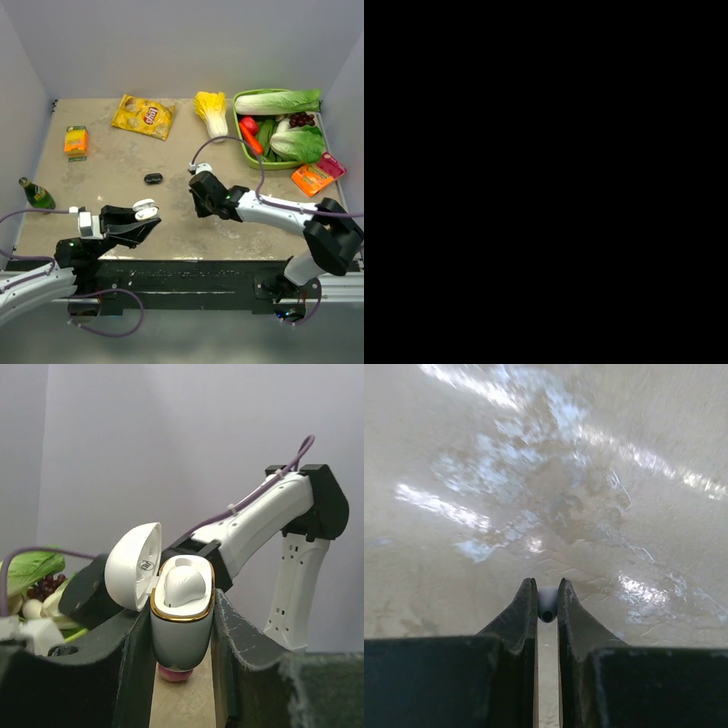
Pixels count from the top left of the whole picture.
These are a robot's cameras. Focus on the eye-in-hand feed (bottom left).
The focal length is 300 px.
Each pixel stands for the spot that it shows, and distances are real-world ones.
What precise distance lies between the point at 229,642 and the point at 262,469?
2.427ft

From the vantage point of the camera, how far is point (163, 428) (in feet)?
2.71

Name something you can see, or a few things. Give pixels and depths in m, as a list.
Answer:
- lid (134,566): 0.099 m
- seated earbud (183,582): 0.104 m

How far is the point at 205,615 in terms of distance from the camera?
0.327ft

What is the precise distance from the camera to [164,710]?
522mm

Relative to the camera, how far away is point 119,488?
34.71 inches

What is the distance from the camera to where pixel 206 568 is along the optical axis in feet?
0.40

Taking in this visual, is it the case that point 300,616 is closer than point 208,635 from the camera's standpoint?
No

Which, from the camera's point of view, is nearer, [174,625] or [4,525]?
[174,625]

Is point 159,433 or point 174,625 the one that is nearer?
point 174,625

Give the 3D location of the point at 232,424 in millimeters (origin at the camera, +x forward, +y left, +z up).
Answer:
(769, -135, 317)

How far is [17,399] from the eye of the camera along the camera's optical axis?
83.8 centimetres

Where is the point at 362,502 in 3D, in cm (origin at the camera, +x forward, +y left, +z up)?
(69.3, -44.2, 10.7)

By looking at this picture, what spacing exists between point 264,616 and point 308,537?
0.43 m

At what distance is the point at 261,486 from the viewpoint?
395 mm

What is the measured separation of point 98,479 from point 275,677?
927 millimetres

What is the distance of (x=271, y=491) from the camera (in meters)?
0.38

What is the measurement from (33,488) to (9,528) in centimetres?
14.8
